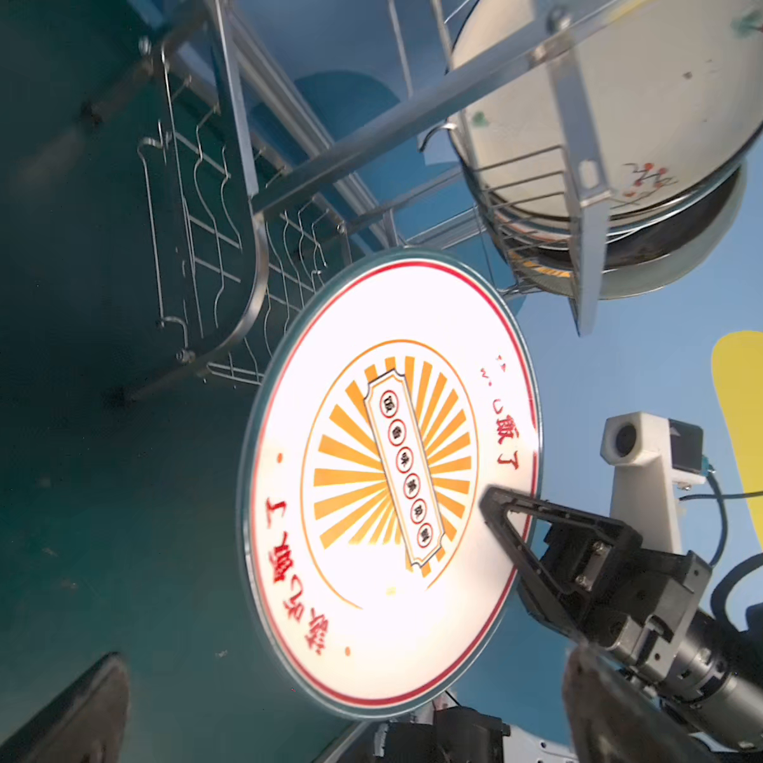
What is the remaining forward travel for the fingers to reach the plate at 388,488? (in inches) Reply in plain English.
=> Along where the gripper points, the separation between its tips and the plate at 388,488 is 4.0 inches.
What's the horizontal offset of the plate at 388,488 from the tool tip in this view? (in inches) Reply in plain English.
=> To be in line with the plate at 388,488, the fingertips should slide 0.8 inches right.
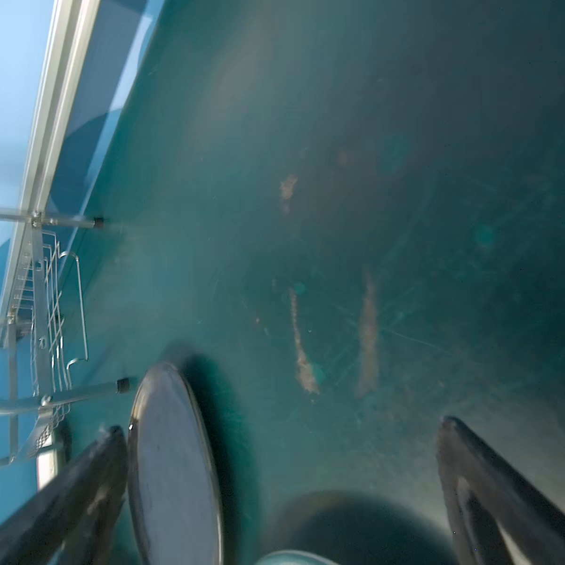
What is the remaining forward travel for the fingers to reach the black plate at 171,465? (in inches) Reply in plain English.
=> Along where the gripper points, the separation between its tips and the black plate at 171,465 is 4.2 inches.
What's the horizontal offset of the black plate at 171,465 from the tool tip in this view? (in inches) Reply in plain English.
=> To be in line with the black plate at 171,465, the fingertips should slide 3.4 inches left.
